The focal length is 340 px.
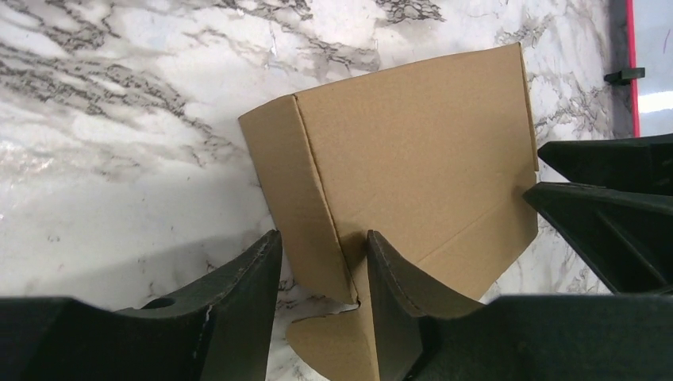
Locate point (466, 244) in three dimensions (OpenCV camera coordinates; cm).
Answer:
(7.1, 2.8, 19.3)

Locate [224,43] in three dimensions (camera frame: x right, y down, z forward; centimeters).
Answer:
(-5.5, -7.2, 16.4)

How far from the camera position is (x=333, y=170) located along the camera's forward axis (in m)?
0.139

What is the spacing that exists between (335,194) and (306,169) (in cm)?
1.5

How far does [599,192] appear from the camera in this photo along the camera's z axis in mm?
190

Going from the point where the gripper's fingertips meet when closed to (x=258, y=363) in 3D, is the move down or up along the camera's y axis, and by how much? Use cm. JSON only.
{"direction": "down", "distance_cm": 3.0}

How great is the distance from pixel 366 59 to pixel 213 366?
0.642 ft

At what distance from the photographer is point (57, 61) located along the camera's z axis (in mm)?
127

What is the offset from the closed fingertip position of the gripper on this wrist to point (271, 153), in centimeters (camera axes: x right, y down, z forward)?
(-2.3, -3.7, 0.5)

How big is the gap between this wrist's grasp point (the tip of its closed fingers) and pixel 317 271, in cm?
2.1

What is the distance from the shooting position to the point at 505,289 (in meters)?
0.321

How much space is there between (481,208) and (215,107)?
155 mm

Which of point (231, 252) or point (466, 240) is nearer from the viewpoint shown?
point (231, 252)

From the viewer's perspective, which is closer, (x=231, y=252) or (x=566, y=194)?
(x=231, y=252)

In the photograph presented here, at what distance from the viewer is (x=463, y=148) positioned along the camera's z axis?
189 millimetres

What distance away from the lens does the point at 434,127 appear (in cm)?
17.4

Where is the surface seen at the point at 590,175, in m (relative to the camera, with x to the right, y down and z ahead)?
(0.180, -0.013, 0.244)

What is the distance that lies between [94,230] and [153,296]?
36 mm

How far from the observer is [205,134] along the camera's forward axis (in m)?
0.159

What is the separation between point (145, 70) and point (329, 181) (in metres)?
0.091

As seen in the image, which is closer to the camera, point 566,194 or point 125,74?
point 125,74

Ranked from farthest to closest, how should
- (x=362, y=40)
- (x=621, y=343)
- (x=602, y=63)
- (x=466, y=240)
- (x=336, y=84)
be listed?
(x=602, y=63) → (x=362, y=40) → (x=466, y=240) → (x=336, y=84) → (x=621, y=343)

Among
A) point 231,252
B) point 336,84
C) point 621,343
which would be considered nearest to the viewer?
point 621,343

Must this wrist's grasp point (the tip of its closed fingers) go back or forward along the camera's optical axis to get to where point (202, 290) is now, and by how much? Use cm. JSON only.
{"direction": "back", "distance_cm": 6.6}

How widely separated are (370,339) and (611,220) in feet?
0.498

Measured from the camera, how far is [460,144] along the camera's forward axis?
0.614ft

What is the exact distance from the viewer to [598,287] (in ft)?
1.528
